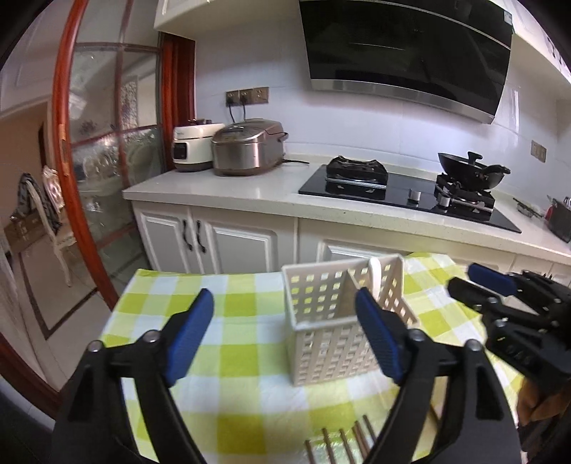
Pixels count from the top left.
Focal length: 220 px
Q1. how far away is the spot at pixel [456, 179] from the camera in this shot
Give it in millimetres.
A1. Around 593 millimetres

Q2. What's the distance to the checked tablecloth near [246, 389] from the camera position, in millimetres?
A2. Around 232 millimetres

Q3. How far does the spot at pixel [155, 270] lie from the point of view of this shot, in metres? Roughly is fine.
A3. Around 0.98 metres

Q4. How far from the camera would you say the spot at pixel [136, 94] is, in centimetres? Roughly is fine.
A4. Around 81 centimetres

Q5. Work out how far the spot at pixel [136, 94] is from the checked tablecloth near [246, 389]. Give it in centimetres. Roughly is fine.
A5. Around 135 centimetres

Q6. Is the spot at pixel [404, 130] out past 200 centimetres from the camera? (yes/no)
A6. No

